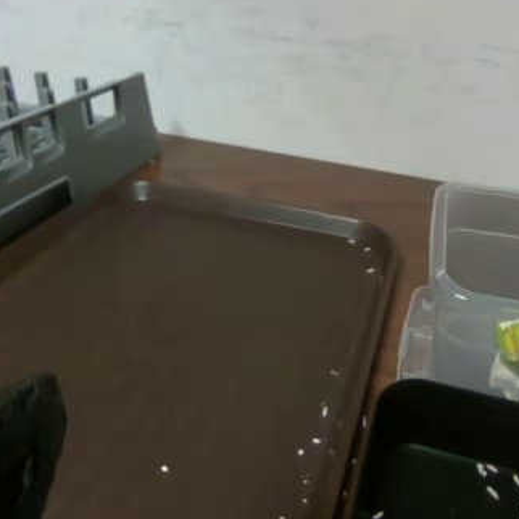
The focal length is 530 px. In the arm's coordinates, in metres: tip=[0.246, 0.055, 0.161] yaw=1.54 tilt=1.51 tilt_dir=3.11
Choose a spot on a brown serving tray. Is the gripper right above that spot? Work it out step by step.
Brown serving tray: pixel (192, 300)
Going straight down, the gripper lands: below the picture
Error right in the picture ≈ -0.088 m
Error up in the picture ≈ 0.251 m
Picture right, in the arm's axes = (cos(yaw), sin(yaw)) = (cos(1.54), sin(1.54)) = (0.031, 1.000)
Picture up, in the arm's axes = (-sin(yaw), cos(yaw)) = (-1.000, 0.031)
Move = error right × picture right + error up × picture up = -0.088 × (0.031, 1.000) + 0.251 × (-1.000, 0.031) = (-0.254, -0.080) m
New position = tip + move = (0.246, 0.055) + (-0.254, -0.080) = (-0.008, -0.025) m
Length of the move = √((-0.254)² + (-0.080)²) = 0.266 m
Lined up (within 0.02 m)? 0.266 ≥ 0.02, so no
